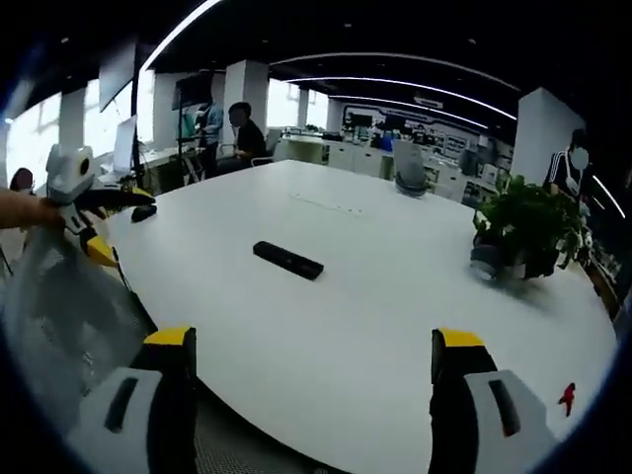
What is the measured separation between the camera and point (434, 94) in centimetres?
328.5

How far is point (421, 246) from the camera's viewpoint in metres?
0.500

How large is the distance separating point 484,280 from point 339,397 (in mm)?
447

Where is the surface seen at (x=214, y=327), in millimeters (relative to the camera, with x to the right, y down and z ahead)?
(-145, 132, 261)

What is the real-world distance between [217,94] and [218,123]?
7.255 feet

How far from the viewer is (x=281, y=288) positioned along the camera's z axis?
347 millimetres

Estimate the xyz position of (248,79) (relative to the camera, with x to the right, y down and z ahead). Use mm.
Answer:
(-1268, -3073, 3044)

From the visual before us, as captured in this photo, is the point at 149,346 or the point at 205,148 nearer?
the point at 149,346

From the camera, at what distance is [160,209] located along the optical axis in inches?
22.97

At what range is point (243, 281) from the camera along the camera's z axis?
350 millimetres

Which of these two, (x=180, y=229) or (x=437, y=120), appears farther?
(x=437, y=120)

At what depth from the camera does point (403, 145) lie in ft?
4.690

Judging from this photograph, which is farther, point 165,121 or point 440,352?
point 165,121

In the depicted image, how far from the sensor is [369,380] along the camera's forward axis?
0.211 meters

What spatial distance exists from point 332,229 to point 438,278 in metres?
0.292

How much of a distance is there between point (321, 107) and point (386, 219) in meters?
5.953

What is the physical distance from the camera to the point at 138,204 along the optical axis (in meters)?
0.525

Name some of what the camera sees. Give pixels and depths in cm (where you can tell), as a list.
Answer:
- white oval table (375, 296): 34.3 cm
- potted green plant (528, 233)
- black remote control (286, 259): 39.9 cm
